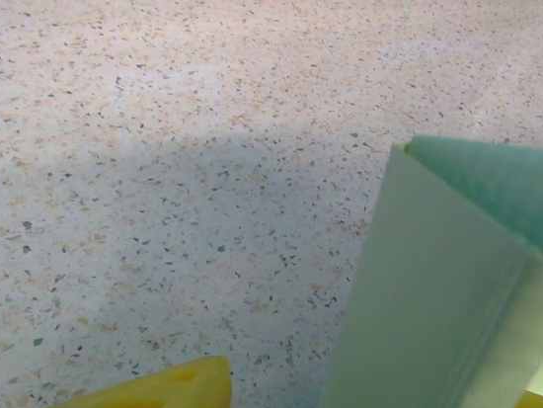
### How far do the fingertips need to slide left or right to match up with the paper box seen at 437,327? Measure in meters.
Right: 0.018 meters

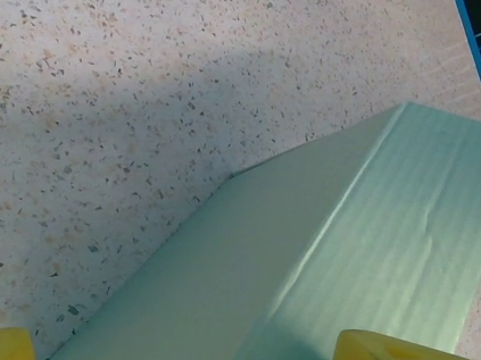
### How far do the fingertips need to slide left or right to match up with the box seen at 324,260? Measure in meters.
Right: 0.036 meters

